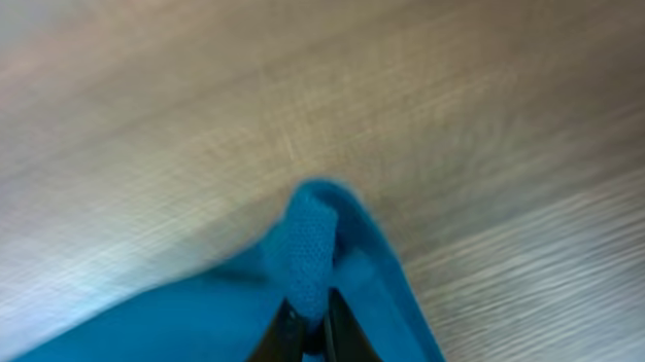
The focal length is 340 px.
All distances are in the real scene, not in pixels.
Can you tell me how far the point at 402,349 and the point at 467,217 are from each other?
6.5cm

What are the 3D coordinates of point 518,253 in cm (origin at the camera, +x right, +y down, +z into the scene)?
(8.7, 3.2, 14.7)

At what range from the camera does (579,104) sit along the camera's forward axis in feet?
0.519

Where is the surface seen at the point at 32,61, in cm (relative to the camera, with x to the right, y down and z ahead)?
(-19.4, -8.0, 21.9)

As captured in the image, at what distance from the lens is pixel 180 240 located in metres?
0.174

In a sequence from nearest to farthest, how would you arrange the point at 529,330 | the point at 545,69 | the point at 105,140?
the point at 529,330 → the point at 545,69 → the point at 105,140

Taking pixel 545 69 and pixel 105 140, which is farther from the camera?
pixel 105 140

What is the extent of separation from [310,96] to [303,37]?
0.124ft

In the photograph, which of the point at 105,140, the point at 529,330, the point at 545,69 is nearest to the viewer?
the point at 529,330

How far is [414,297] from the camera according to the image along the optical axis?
0.489 ft

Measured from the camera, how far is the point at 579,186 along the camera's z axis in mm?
150

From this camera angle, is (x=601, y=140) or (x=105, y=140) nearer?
(x=601, y=140)

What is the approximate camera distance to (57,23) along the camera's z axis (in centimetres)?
22.4

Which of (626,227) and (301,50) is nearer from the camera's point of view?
(626,227)

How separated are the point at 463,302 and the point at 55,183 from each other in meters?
0.231

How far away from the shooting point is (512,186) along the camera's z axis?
154 millimetres

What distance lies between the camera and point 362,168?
16.7 centimetres

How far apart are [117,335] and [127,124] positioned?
11.6cm

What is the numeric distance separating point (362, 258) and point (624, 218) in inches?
4.50

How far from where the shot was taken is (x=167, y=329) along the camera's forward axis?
0.526 feet

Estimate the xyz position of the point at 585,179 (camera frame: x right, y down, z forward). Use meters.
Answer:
(0.119, -0.001, 0.150)

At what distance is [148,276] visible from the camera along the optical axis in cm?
17.2

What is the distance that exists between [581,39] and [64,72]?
30.0 cm
